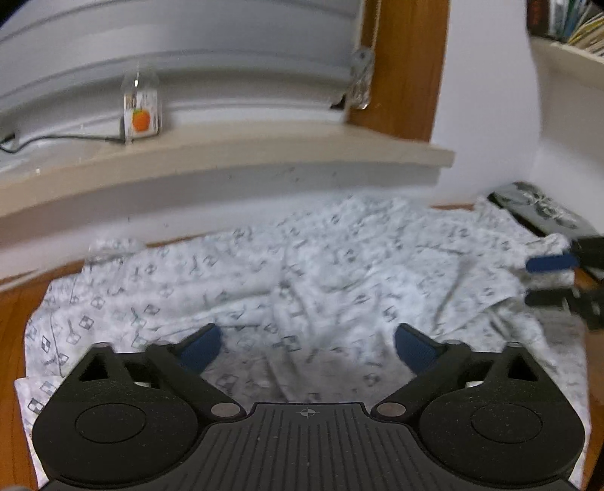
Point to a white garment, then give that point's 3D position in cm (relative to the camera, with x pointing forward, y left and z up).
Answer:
(302, 272), at (24.0, 0.6, -1.1)

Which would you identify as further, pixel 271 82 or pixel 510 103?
pixel 510 103

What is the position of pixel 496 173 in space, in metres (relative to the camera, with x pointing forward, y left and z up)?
(0.536, -0.439, 0.202)

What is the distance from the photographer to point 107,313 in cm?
16.8

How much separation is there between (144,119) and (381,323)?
0.29 meters

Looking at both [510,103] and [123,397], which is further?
[510,103]

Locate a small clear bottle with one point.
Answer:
(140, 110)

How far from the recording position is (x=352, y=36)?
0.31m

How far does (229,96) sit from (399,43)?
0.784 feet

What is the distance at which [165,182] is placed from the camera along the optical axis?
10.10 inches

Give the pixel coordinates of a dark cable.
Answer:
[57,136]

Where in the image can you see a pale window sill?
(264,151)

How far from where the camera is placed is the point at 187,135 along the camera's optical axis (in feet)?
0.81

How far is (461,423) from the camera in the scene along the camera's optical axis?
50 mm

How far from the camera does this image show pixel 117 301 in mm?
179

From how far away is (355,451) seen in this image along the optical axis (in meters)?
0.05

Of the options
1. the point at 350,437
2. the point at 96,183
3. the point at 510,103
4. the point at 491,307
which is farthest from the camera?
the point at 510,103

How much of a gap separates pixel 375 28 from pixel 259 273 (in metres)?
0.36

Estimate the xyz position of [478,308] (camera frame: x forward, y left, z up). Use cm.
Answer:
(23.0, -15.9, -4.6)

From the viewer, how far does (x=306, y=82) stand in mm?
345

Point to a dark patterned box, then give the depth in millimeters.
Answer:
[544, 212], 470 millimeters

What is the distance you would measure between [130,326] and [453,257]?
0.33m
